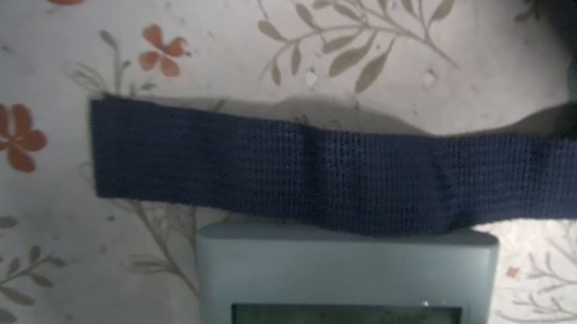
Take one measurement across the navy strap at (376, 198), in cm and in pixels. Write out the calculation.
True size ≈ 2.4 cm
Endpoints: (374, 234), (382, 134)
Size in pixels = √((382 − 374)² + (234 − 134)²) = 100 px
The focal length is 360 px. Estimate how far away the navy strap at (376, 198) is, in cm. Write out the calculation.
Distance = focal length × true size ÷ size in pixels = 360 × 2.4 ÷ 100 = 8.6 cm
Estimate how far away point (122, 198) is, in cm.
9.9
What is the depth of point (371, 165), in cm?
8.6
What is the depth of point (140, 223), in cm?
10.1
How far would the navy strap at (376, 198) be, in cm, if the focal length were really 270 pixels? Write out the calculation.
Distance = focal length × true size ÷ size in pixels = 270 × 2.4 ÷ 100 = 6.5 cm
